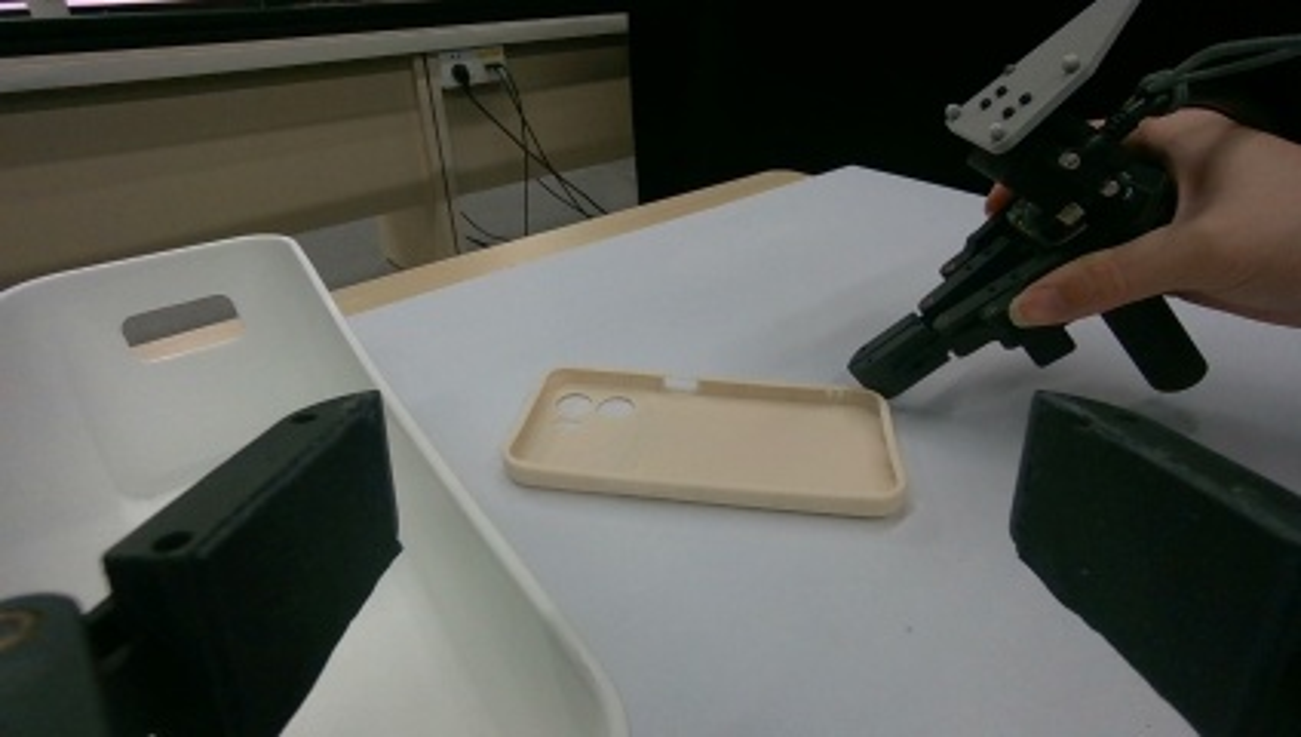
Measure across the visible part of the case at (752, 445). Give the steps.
Real span ≈ 17.3 cm
Endpoints: (515, 428), (901, 456)
Span in pixels = sqrt((901 - 515)^2 + (456 - 428)^2) = 387 px
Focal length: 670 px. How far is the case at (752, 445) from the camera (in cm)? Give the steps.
Distance from the camera = focal length * real span / span in pixels = 670 * 17.3 / 387 = 30.0 cm
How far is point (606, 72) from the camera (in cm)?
183.4
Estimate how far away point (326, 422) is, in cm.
8.1
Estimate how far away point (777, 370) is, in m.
0.364
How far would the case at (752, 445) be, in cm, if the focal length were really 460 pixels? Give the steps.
Distance from the camera = focal length * real span / span in pixels = 460 * 17.3 / 387 = 20.6 cm
